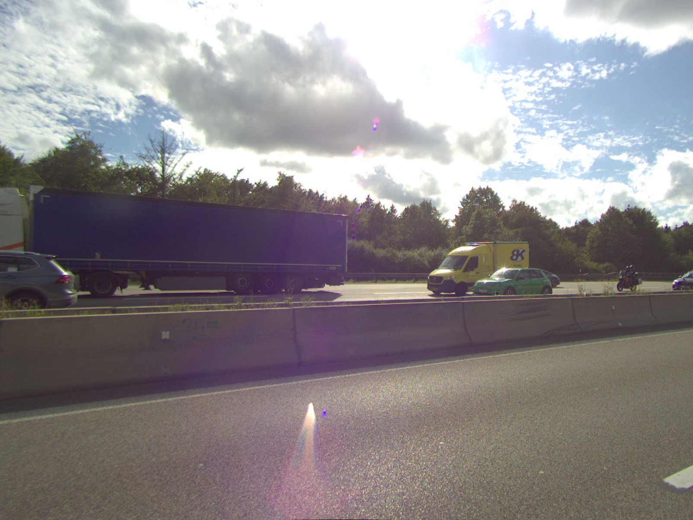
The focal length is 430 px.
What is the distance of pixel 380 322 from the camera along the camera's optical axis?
23.6 feet

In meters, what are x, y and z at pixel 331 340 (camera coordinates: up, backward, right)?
(-1.21, -6.67, -0.23)

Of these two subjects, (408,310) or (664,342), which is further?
(664,342)

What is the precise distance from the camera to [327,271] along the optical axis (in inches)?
895

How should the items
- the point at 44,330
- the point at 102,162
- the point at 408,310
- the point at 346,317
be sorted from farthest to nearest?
1. the point at 102,162
2. the point at 408,310
3. the point at 346,317
4. the point at 44,330

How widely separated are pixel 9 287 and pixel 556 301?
12.6 metres

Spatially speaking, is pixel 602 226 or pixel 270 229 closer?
pixel 270 229

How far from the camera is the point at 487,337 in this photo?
8253mm

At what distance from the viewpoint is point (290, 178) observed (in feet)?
226

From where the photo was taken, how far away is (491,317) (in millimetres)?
8584

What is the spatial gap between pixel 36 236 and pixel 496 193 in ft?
224

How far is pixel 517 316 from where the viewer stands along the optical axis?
9030 millimetres

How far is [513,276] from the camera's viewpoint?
61.9 feet

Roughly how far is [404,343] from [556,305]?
15.0 ft

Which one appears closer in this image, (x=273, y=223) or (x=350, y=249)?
(x=273, y=223)

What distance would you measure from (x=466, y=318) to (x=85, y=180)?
1948 inches

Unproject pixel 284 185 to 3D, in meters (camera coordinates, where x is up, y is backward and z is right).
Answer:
(11.42, -67.72, -9.82)

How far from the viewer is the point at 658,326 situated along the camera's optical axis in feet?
34.6

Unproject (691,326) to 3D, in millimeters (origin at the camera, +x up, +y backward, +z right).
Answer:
(-1577, -10573, 8536)

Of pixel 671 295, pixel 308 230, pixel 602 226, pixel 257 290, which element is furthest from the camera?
pixel 602 226

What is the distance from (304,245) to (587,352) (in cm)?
1567

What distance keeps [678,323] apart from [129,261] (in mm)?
18719

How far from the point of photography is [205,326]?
5769 mm
